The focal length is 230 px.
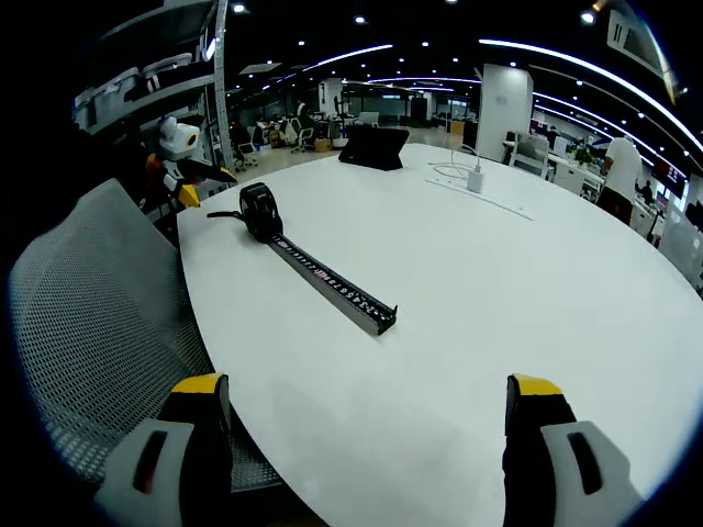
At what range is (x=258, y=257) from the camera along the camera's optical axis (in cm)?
31.6

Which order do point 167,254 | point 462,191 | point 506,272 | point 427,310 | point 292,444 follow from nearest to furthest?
1. point 292,444
2. point 427,310
3. point 506,272
4. point 167,254
5. point 462,191

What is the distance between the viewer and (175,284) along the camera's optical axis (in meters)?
0.282

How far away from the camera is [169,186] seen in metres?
0.282

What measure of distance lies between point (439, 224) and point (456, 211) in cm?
7.4

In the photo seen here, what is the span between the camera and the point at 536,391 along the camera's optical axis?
70 millimetres

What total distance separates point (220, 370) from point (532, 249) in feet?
1.512

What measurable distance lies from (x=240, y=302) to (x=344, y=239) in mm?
172

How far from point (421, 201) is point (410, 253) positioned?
19.0cm

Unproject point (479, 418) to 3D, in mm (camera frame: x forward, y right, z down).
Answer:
(139, 93, 117)

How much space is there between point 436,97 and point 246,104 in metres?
5.251

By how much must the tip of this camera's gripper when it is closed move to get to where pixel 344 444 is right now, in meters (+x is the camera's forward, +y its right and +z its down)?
(0.009, -0.016, 0.064)

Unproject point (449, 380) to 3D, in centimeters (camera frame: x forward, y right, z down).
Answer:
(17.0, 7.4, 9.3)

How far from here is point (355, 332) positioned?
215 millimetres

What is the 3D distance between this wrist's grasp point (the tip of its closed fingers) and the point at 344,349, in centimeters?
7.8

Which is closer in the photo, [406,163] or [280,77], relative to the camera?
[406,163]

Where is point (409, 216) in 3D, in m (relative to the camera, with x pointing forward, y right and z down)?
(0.397, 0.084, -0.093)

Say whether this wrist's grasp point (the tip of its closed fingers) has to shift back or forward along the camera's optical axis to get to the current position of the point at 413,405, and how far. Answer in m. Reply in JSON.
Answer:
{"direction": "forward", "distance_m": 0.031}

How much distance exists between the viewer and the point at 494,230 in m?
0.361

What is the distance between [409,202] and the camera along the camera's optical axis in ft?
1.461

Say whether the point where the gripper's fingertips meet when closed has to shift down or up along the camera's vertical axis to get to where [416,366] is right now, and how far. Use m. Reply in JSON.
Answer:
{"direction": "down", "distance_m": 0.020}

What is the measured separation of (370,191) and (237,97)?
6720 millimetres

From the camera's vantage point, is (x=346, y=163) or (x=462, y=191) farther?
(x=346, y=163)

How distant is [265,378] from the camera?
176mm

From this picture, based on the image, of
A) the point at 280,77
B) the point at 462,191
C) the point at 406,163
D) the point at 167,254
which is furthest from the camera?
the point at 280,77

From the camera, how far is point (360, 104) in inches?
205.65
